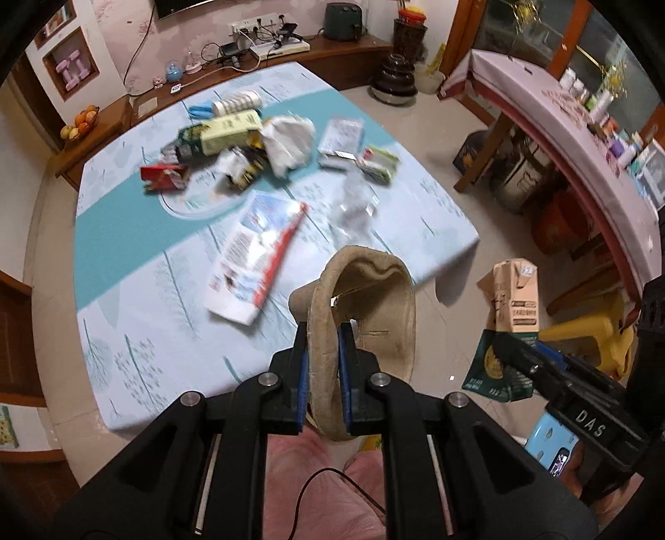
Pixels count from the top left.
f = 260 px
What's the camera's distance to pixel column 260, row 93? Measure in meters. Its depth is about 0.506 meters.
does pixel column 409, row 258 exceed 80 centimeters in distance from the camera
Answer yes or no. no
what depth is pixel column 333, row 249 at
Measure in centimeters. That's 34.3 centimeters.
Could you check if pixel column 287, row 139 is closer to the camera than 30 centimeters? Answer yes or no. no
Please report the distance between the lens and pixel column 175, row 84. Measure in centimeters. 113.3 centimeters.
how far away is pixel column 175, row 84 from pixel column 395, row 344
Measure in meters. They're about 1.846 meters apart.
